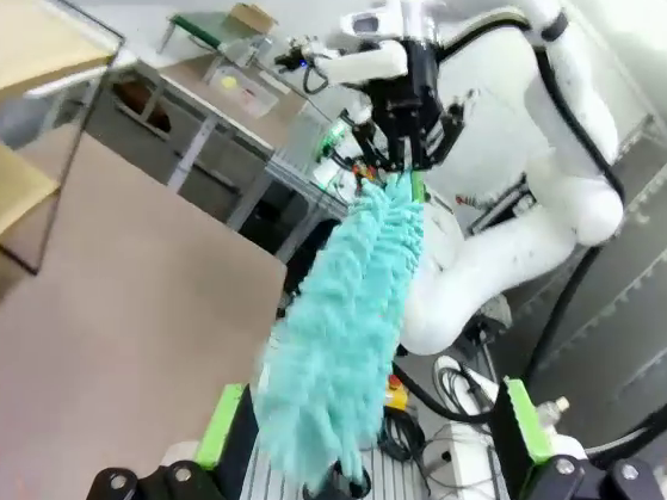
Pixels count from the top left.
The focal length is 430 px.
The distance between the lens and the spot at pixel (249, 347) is 76.1 centimeters.
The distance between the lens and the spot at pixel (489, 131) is 305.6 centimeters.
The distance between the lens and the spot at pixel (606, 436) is 177.4 centimeters.
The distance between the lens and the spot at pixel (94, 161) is 87.5 centimeters.
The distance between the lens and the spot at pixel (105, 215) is 77.0 centimeters.
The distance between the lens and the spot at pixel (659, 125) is 217.6 centimeters.
